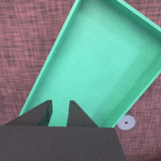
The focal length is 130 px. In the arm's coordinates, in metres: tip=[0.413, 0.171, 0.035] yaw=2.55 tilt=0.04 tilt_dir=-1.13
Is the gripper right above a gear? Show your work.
Gear: pixel (126, 121)
Where the gripper would land: (68, 82)
Offset right in the picture ≈ 0.111 m
Offset up in the picture ≈ -0.068 m
Picture right, in the arm's axes = (cos(yaw), sin(yaw)) = (cos(2.55), sin(2.55)) = (-0.830, 0.558)
Picture up, in the arm's axes = (-sin(yaw), cos(yaw)) = (-0.558, -0.830)
Move = offset right * picture right + offset up * picture up = 0.111 * (-0.830, 0.558) + (-0.068) * (-0.558, -0.830) = (-0.054, 0.118) m
Target = tip + move = (0.413, 0.171) + (-0.054, 0.118) = (0.359, 0.289) m
Length of the move = sqrt((-0.054)^2 + 0.118^2) = 0.130 m
Lined up (within 0.02 m)? 0.130 >= 0.02, so no
